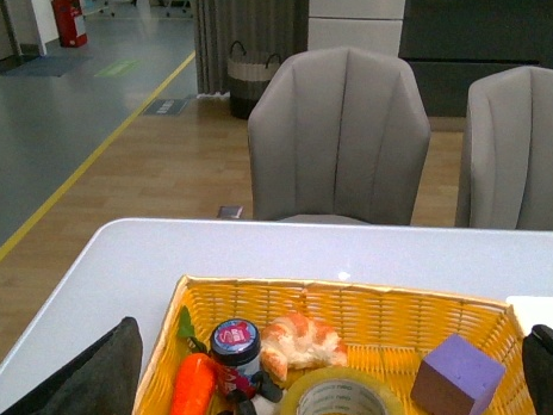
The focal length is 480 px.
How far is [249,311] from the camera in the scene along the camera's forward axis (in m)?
0.536

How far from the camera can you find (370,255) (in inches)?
29.12

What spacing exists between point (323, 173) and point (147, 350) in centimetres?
68.9

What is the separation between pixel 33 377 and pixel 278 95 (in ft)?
2.420

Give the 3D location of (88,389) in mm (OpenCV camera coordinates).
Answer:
(-31, 30, 77)

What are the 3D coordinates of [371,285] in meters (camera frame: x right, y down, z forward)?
(0.107, 0.088, 0.531)

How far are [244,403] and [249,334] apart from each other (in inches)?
2.43

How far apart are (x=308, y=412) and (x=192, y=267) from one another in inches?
13.09

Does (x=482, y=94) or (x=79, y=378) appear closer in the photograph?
(x=79, y=378)

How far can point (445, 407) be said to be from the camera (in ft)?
1.415

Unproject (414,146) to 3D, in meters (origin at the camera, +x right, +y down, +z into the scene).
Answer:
(0.295, -0.131, 1.023)

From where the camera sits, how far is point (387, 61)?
1.034m

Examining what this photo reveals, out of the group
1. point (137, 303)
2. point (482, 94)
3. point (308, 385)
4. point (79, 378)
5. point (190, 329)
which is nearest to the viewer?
point (79, 378)

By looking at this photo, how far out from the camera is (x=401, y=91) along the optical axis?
1.020 m

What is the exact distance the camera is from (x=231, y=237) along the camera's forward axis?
31.07 inches

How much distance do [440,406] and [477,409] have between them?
0.033m

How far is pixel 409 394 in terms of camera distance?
47.8 centimetres

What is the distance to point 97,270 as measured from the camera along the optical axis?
70.9 cm

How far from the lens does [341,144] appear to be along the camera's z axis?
1101mm

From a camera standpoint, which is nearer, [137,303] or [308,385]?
[308,385]

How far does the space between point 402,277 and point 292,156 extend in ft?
1.669

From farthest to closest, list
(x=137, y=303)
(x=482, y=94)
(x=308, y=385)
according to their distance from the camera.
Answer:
(x=482, y=94) > (x=137, y=303) > (x=308, y=385)

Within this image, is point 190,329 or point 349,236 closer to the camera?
point 190,329
